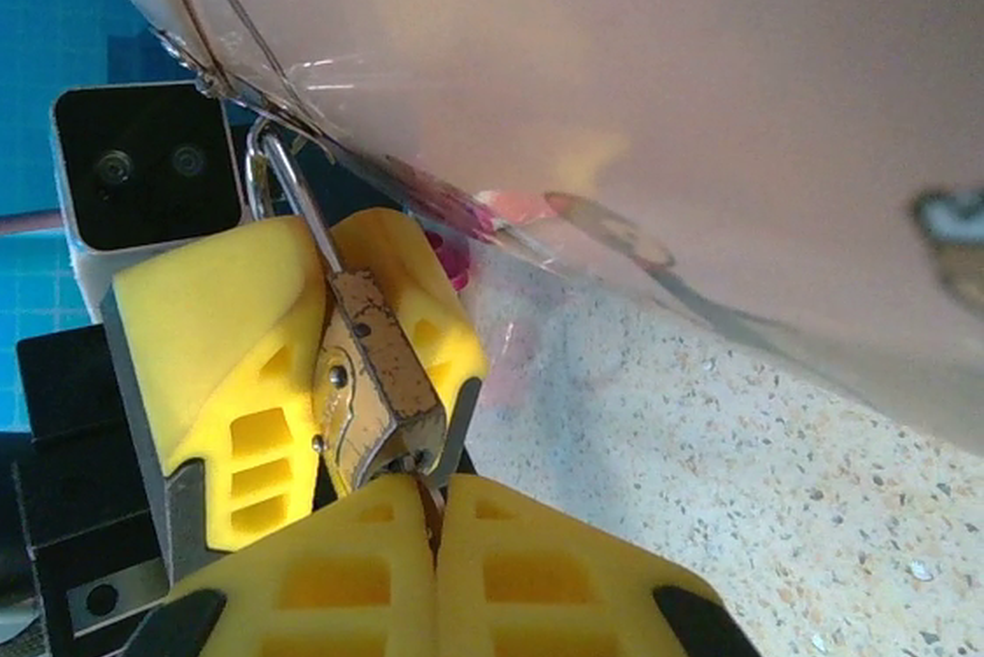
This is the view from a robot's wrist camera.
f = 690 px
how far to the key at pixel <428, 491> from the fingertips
Something like 1.1 cm.
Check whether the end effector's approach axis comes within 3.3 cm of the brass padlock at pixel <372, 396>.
Yep.
